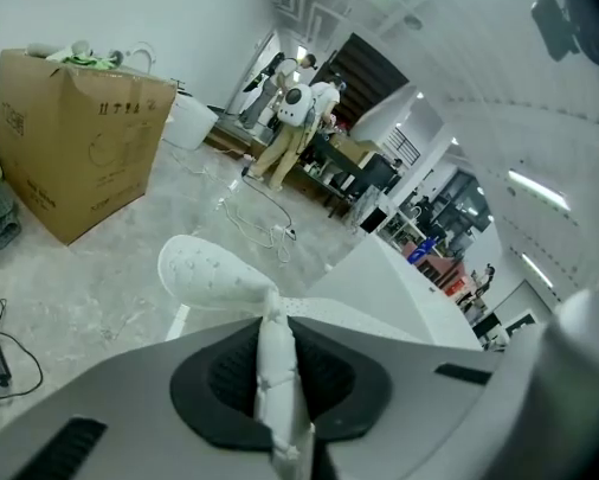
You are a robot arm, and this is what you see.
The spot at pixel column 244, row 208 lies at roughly 4.6 ft from the camera.
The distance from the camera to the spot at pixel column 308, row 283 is 4.1 ft.
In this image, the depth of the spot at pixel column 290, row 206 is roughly 6.9 ft.
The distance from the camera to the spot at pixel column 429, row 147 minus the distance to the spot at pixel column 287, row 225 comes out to 3.5 ft.
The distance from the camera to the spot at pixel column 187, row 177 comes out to 4.0 ft.
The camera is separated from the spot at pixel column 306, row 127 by 5.5 ft.
